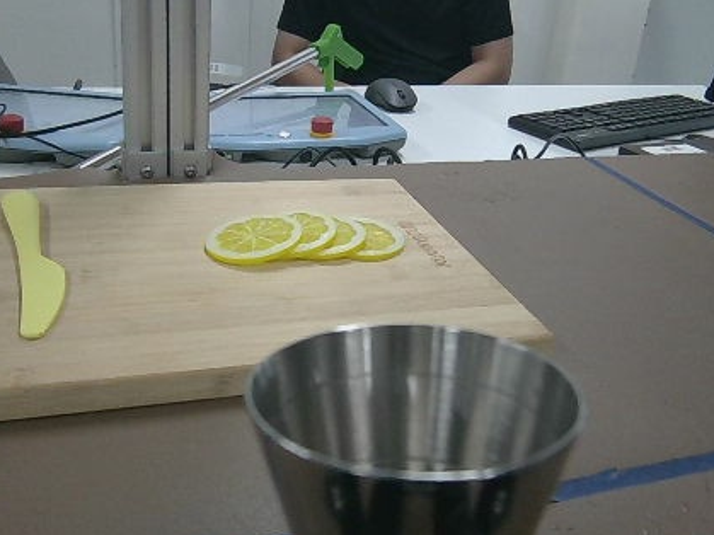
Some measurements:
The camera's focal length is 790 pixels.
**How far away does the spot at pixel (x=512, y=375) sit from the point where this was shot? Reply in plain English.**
It's about 14.1 centimetres away.

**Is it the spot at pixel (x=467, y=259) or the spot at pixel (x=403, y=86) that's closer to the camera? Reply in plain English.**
The spot at pixel (x=467, y=259) sits closer.

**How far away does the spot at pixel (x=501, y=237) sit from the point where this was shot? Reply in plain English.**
It's roughly 57.9 centimetres from the lens.

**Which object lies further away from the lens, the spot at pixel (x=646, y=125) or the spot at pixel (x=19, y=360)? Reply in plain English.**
That's the spot at pixel (x=646, y=125).

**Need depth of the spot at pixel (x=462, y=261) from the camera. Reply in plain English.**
Somewhere near 49.1 centimetres.

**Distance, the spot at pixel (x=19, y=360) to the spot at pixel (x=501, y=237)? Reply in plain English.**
Straight line: 34.9 centimetres.

